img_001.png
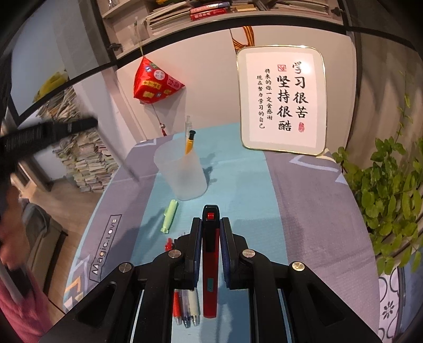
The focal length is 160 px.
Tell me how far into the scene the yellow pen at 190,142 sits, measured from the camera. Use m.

0.234

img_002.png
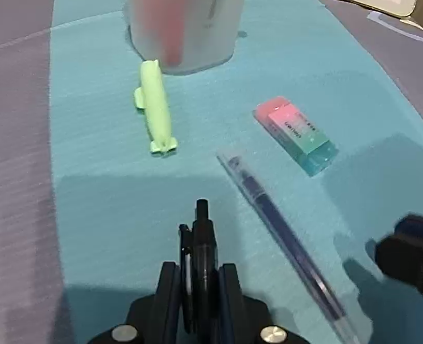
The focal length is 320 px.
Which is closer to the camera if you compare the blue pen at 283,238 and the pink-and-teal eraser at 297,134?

blue pen

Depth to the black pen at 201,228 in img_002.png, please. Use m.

0.126

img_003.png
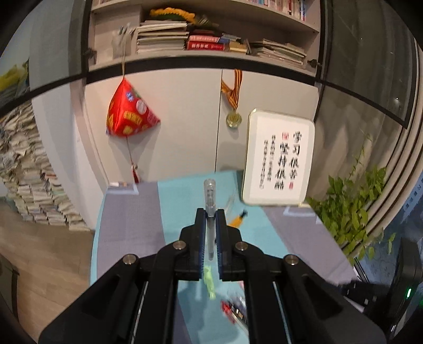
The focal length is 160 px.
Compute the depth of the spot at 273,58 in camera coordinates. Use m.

0.596

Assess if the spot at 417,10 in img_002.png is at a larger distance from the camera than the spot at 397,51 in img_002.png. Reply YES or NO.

YES.

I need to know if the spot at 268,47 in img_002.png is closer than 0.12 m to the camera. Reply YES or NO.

NO.

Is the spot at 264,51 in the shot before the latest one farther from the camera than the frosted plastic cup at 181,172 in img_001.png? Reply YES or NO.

NO.

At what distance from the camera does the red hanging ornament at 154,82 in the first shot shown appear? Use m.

0.471

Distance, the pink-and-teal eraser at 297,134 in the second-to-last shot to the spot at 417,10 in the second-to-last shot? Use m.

0.904

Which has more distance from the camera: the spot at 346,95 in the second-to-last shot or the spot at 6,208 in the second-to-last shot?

spot at 346,95 in the second-to-last shot

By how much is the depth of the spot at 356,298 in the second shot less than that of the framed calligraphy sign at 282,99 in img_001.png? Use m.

0.157

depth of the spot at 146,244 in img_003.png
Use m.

0.306

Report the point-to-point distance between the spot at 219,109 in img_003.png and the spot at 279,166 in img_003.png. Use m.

0.339

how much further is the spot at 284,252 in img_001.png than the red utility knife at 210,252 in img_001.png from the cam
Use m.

0.081

